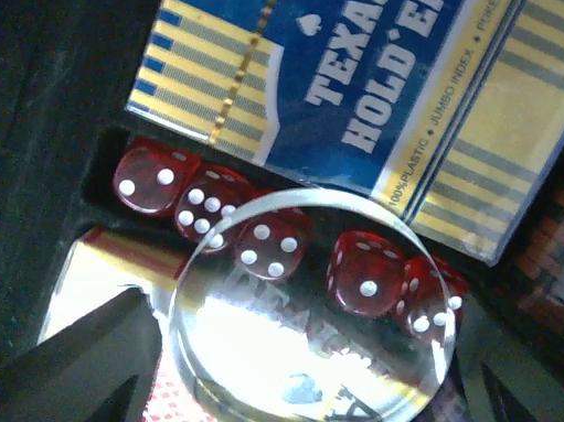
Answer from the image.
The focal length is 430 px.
- Relative to the gripper, is the red die at (364, 272) on the left?
A: No
B: Yes
- A
- Relative to my fingertips, how far to the side is the lid at (276, 339)? In metres, please.
- Left by 0.007 m
- How far ahead of the fingertips is the red die at (364, 272), measured along the gripper's pointing direction? In metres, please.
- 0.007 m
- Relative to the claw's center line in the wrist camera, how far up or down is the lid at (276, 339)? In metres, please.
- Down by 0.009 m
